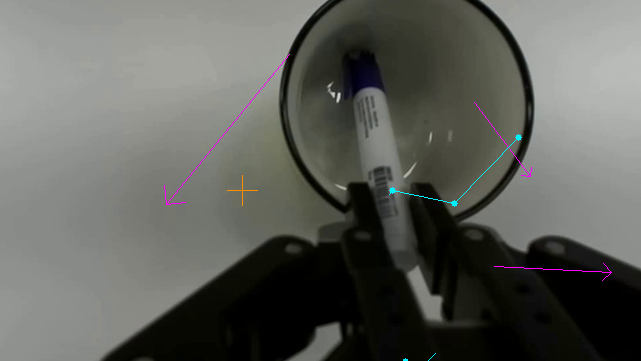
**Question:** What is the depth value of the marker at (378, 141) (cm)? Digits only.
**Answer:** 18.5

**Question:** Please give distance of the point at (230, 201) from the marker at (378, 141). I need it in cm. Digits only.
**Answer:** 10.3

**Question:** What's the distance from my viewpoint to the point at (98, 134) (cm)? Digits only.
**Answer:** 24.7

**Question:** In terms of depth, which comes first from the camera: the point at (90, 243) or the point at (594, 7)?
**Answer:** point at (90, 243)

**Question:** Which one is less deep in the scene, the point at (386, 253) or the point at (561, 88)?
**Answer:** point at (386, 253)

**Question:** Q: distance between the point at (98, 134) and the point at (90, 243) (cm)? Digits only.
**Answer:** 5.6

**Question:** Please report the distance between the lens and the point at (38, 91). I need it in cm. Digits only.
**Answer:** 24.4

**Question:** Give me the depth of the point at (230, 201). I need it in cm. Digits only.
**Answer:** 25.6

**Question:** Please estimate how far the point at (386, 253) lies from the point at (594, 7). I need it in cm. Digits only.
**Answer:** 25.1

